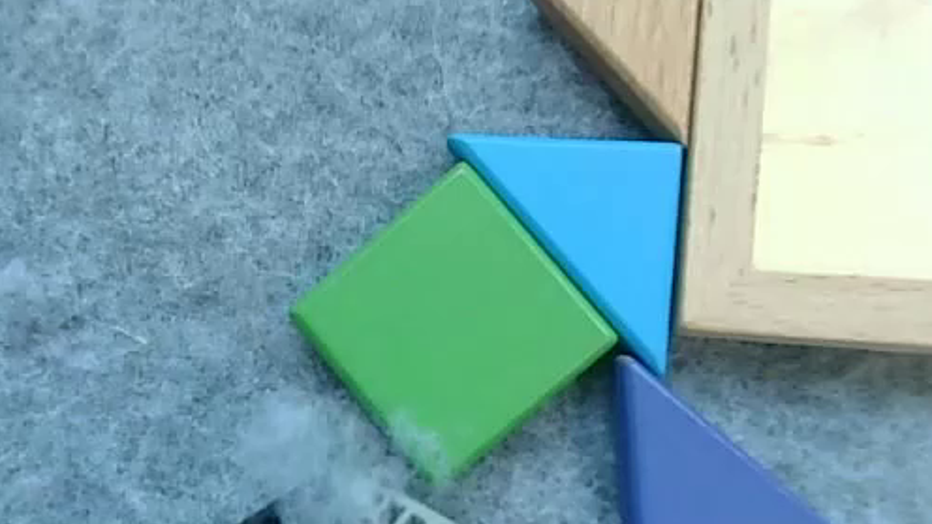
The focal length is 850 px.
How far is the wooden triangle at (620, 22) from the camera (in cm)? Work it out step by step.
Real size: about 2.1 cm
Edges: (548, 17), (696, 29)
Size in pixels = sqrt((696 - 548)^2 + (29 - 17)^2) = 148 px
Distance from the camera = focal length * real size / size in pixels = 850 * 2.1 / 148 = 12.1 cm
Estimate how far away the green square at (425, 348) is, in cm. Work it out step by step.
Real size: about 3.4 cm
Edges: (362, 403), (540, 250)
Size in pixels = sqrt((540 - 362)^2 + (403 - 250)^2) = 235 px
Distance from the camera = focal length * real size / size in pixels = 850 * 3.4 / 235 = 12.3 cm
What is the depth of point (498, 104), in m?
0.132
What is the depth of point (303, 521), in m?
0.117
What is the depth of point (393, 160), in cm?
13.3
